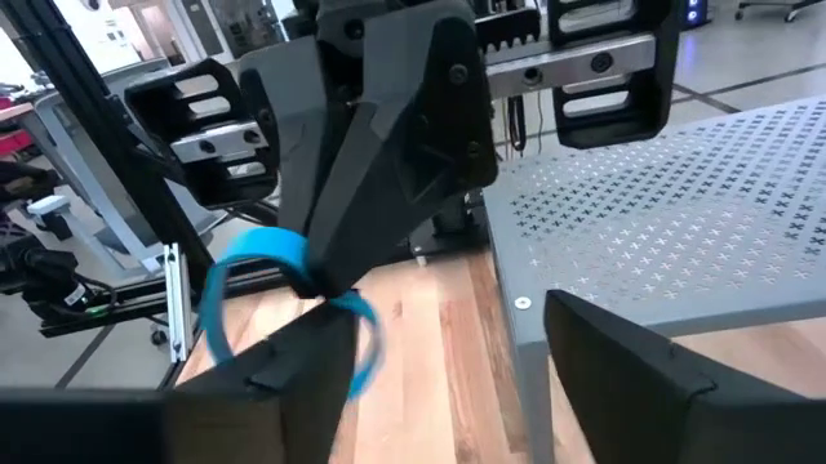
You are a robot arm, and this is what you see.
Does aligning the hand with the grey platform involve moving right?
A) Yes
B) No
A)
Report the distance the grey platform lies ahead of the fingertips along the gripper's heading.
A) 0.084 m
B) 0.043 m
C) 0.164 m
C)
